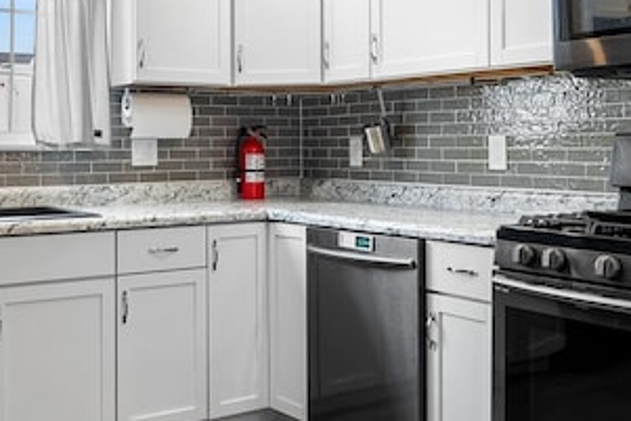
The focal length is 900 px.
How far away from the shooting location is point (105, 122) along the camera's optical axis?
12.3 ft

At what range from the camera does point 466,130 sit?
3.59 metres

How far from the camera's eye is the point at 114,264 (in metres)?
3.13

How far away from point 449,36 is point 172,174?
147 cm

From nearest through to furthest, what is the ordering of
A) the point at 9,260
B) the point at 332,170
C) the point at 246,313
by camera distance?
the point at 9,260 → the point at 246,313 → the point at 332,170

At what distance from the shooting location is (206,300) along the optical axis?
3377mm

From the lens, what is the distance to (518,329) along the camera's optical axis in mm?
2504

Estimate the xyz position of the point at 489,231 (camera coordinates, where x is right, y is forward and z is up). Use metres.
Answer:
(0.51, 2.69, -0.06)

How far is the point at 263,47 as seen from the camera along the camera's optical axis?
149 inches

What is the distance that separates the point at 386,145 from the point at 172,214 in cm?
108

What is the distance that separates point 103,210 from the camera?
353 cm

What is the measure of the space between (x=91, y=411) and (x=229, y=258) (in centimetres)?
76

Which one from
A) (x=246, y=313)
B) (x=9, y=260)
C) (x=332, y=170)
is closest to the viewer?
(x=9, y=260)

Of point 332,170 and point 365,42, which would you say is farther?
point 332,170

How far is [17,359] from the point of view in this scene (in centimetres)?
293

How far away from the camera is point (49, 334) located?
9.82 feet

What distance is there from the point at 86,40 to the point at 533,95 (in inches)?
70.7

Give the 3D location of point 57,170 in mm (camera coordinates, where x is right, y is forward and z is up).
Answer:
(-1082, 3692, 167)

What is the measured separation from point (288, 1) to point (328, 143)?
2.66 feet

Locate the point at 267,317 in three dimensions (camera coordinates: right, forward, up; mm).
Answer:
(-192, 3536, -419)

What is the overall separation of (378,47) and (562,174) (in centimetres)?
86

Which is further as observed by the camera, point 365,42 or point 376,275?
point 365,42
